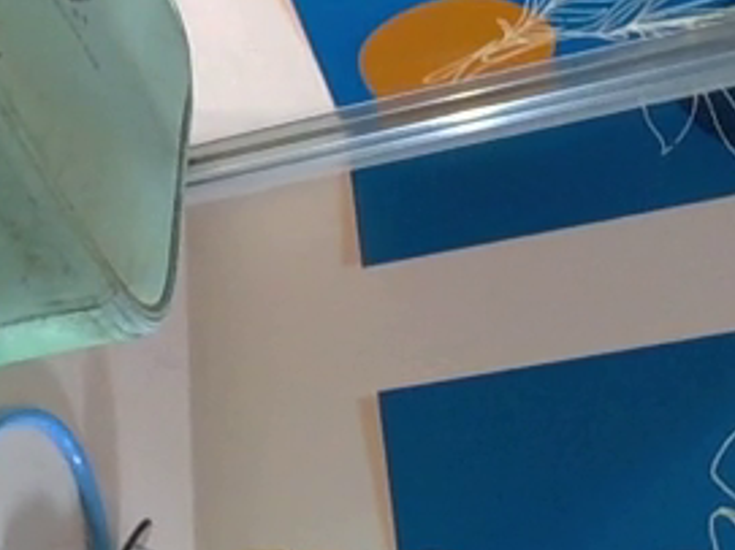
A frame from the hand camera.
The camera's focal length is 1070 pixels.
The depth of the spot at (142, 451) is sixty-seven centimetres.
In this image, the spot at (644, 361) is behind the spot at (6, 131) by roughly forty-five centimetres.
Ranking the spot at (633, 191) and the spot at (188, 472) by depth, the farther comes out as the spot at (633, 191).
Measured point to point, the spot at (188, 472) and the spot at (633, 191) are forty-two centimetres apart.
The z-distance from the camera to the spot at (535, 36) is eighty-eight centimetres.
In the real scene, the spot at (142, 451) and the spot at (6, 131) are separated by thirty-four centimetres, point to point.
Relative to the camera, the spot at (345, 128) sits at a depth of ninety-three centimetres.
